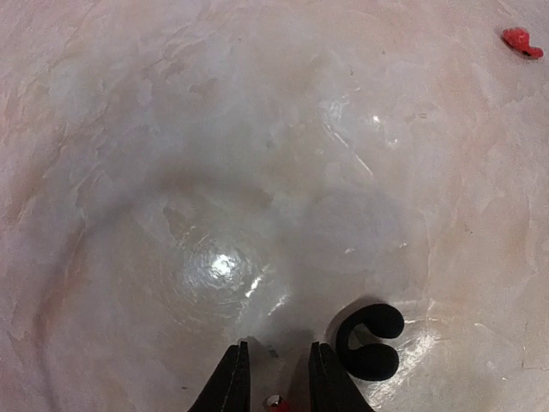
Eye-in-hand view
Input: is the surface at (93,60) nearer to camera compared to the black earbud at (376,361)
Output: no
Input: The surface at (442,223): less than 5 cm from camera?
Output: no
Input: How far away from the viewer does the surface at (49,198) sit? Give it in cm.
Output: I'd estimate 11.0 cm.
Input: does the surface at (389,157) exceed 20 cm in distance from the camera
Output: no
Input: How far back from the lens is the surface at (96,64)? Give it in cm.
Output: About 12.1 cm from the camera.
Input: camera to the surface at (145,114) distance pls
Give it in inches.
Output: Maybe 4.5 in.
